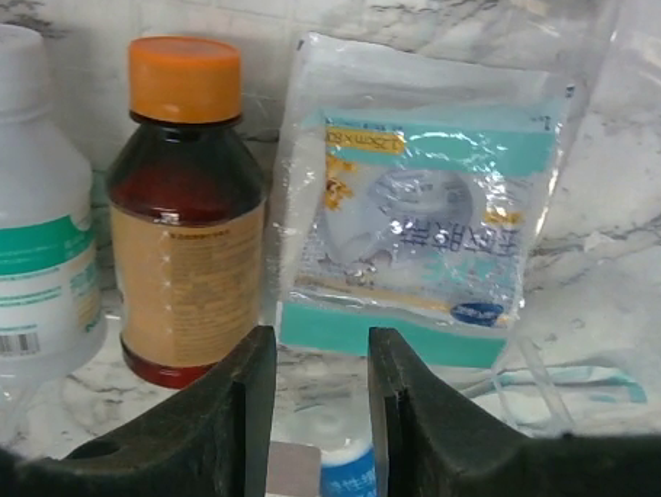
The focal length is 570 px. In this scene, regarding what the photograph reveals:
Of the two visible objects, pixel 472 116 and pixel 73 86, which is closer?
pixel 472 116

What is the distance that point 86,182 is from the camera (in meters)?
0.17

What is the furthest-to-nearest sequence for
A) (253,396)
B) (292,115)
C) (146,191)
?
(292,115) > (146,191) > (253,396)

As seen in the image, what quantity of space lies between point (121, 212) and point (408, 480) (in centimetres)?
11.2

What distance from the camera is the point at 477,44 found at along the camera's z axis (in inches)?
6.76

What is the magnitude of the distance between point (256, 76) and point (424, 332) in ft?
0.32

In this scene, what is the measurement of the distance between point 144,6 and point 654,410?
0.26 m

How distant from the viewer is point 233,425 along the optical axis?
0.290 ft

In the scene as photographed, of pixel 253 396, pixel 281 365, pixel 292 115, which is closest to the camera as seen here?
pixel 253 396

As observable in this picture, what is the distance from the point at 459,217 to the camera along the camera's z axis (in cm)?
16.2

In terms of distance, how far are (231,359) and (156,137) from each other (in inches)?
2.60

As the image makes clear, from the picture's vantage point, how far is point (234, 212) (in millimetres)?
157

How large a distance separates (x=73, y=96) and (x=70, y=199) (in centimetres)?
3.9

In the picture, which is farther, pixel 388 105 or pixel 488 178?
pixel 388 105

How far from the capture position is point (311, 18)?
0.552ft

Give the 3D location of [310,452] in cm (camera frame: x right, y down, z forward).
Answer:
(-0.8, 8.0, 22.1)

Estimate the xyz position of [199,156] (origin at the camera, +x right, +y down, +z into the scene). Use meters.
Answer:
(-0.034, -0.024, 0.151)

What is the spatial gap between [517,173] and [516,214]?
0.01 meters

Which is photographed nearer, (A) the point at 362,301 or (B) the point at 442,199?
(B) the point at 442,199

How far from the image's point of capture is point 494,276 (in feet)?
0.56

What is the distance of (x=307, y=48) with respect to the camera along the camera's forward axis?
17.1 cm

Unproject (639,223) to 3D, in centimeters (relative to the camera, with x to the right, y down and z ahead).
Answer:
(11.1, -0.9, 20.1)

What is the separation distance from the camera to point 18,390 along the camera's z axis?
9.39 inches
